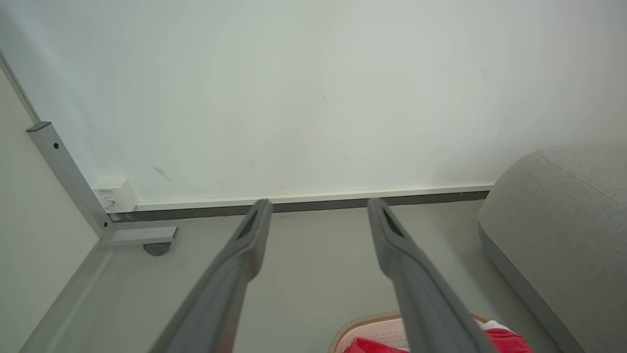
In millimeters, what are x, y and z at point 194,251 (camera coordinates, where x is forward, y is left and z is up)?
(677, 340, -187)

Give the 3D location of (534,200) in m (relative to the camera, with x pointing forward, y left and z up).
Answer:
(0.472, -0.450, -0.030)

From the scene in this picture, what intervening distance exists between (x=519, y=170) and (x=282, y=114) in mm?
571

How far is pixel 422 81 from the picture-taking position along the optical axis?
615 mm

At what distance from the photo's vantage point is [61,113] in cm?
56.6

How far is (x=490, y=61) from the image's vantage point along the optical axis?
0.60m

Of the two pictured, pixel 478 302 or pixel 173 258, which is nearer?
pixel 478 302

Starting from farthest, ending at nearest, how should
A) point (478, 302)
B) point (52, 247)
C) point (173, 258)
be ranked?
1. point (173, 258)
2. point (478, 302)
3. point (52, 247)

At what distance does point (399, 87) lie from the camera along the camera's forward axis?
2.023ft

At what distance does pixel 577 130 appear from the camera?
0.74 metres

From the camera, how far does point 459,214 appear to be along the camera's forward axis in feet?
2.66

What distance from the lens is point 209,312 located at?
0.06 metres

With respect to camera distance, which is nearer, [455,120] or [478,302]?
[478,302]

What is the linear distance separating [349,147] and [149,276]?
642 millimetres

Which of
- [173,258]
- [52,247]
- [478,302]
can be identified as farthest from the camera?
[173,258]

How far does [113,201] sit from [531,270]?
1046mm

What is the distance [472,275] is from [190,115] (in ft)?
2.75

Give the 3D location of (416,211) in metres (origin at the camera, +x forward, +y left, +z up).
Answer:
(0.824, -0.354, -0.087)

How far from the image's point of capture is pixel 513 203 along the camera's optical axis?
519 mm

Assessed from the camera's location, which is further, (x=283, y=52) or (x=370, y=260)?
(x=370, y=260)

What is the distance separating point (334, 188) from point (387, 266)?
70.2cm

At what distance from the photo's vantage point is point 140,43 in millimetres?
506

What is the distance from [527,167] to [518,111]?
296 millimetres
